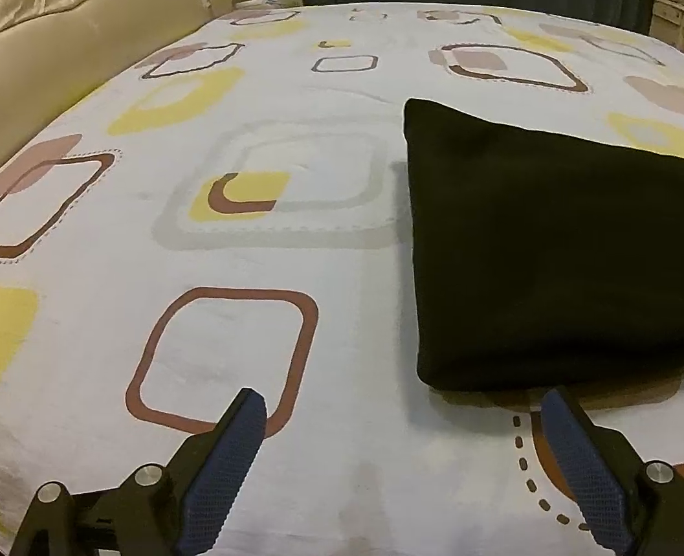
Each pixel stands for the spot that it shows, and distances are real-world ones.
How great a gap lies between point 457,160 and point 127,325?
0.824 feet

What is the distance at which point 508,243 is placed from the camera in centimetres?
19.0

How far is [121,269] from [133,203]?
10.2 cm

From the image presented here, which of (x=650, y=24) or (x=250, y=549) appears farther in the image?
(x=650, y=24)

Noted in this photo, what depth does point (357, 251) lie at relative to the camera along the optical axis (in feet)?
0.88

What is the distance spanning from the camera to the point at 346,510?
0.497 ft

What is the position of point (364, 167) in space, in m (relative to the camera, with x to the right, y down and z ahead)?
(0.019, -0.099, 0.346)

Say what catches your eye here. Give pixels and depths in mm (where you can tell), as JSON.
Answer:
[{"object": "patterned bedsheet", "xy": [246, 268], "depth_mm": 268}, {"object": "cream tufted headboard", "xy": [13, 48]}]

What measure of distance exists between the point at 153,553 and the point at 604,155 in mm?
328

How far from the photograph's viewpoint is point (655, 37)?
1864 millimetres

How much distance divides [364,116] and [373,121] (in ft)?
0.06

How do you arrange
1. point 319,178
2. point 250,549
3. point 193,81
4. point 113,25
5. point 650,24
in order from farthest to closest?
point 650,24
point 113,25
point 193,81
point 319,178
point 250,549

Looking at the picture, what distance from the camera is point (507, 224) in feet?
0.65

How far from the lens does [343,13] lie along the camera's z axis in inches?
42.95

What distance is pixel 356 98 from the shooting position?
1.562ft

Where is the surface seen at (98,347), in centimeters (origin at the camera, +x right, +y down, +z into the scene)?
(-17.0, 4.5, 23.3)

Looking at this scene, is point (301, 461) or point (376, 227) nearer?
point (301, 461)

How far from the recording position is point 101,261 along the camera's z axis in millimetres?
298
